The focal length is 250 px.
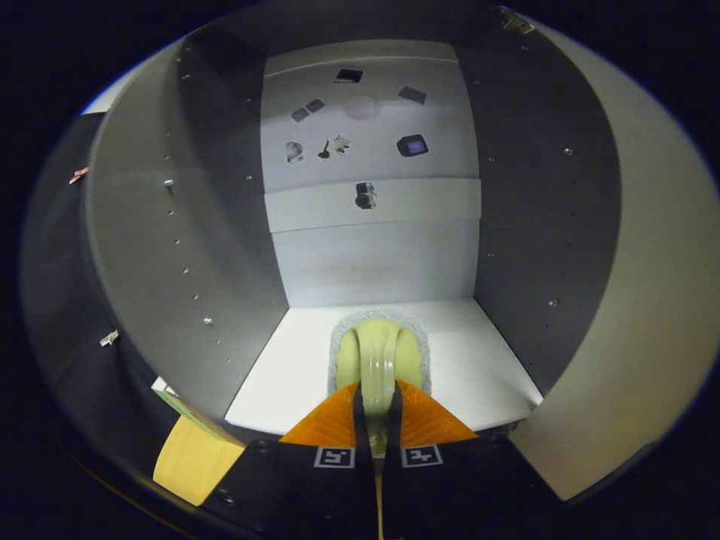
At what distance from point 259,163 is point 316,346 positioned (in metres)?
0.343

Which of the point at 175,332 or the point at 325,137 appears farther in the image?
the point at 325,137

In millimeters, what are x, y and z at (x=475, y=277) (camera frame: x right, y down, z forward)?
(207, 13, 409)

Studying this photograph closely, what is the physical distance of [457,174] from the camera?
1.094ft

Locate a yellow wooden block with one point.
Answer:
(193,457)

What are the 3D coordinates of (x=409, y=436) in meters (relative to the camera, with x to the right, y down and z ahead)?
(0.019, 0.076, 0.076)

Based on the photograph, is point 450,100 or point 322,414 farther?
point 450,100

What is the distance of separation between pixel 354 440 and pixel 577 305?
20.3 centimetres

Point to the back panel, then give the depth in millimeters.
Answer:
(373, 262), 416 millimeters

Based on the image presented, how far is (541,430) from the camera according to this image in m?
0.142

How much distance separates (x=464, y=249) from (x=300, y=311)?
1.051 feet

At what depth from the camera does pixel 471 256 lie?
392 mm

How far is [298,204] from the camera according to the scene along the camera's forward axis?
37.8cm

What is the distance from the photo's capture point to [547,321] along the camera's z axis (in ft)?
0.630

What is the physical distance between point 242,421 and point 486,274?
1.383 ft

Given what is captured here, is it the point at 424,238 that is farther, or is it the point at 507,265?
the point at 424,238

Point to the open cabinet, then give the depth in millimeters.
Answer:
(539, 225), 198 millimeters

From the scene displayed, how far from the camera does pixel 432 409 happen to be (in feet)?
0.316

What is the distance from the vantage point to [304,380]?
10.95 inches

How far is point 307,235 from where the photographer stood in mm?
401

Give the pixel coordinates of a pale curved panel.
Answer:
(651,300)
